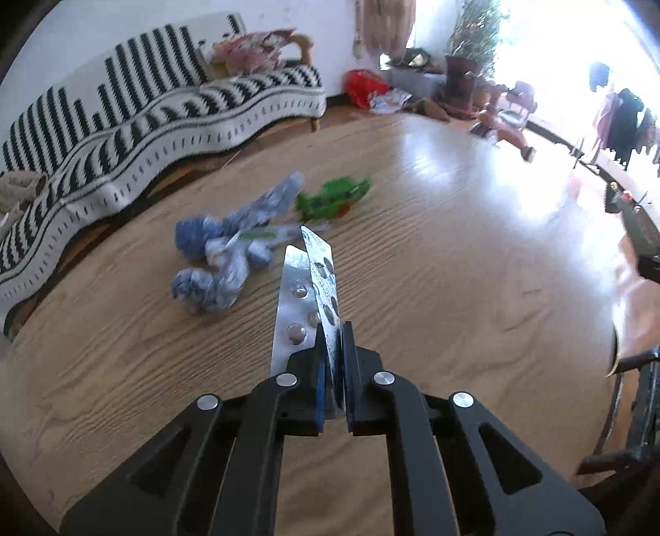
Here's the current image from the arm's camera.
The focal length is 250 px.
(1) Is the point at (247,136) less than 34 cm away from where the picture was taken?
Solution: No.
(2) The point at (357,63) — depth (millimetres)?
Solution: 1698 mm.
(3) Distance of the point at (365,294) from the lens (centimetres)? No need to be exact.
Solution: 19 cm.
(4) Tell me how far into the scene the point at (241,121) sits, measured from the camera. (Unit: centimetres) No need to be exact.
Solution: 71 cm.
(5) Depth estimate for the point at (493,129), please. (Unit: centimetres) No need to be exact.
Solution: 109 cm.
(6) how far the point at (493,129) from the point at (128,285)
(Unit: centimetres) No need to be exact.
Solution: 168 cm.
